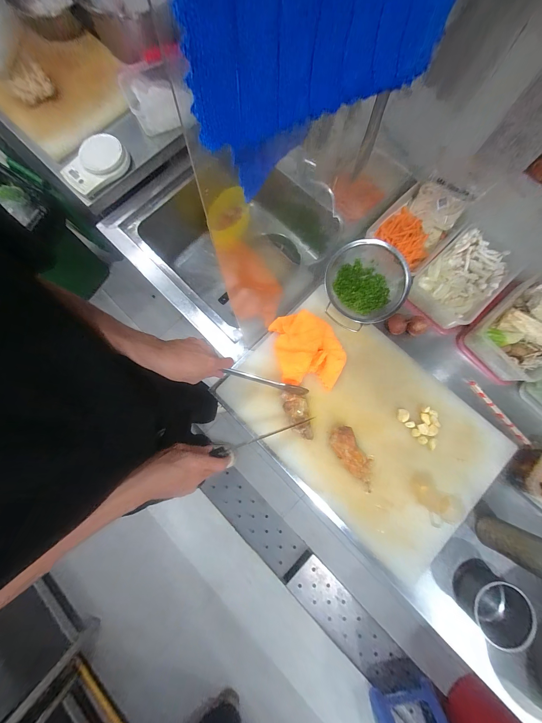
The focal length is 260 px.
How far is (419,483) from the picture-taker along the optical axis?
22.50 inches

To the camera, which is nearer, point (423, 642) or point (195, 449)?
point (195, 449)

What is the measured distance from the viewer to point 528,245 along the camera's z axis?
1.999 feet

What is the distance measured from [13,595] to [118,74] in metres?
1.199

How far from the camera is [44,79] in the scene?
0.798m

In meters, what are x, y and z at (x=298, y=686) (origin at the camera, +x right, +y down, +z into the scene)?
(0.125, 1.460, 1.170)

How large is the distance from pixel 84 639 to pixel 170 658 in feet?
1.288

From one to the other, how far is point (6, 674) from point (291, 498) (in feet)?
5.501

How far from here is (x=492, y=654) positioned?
1.746 feet

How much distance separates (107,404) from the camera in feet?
1.501

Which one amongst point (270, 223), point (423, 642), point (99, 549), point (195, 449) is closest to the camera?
point (195, 449)

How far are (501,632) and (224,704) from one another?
1311 millimetres

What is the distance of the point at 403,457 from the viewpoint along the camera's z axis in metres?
0.589

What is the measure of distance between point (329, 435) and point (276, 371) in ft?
0.633

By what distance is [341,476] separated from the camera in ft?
1.920

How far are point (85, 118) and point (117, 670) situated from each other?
213.5cm

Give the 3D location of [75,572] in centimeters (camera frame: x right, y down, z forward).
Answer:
(-95.6, 103.0, 127.1)

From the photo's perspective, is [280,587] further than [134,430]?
Yes

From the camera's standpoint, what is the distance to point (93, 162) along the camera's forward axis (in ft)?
2.522

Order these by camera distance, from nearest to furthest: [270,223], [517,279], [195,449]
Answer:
[195,449], [517,279], [270,223]

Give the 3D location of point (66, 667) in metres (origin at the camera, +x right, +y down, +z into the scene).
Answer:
(-0.871, 1.307, 1.110)

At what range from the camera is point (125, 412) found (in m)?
0.468

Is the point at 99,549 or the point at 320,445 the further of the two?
the point at 99,549
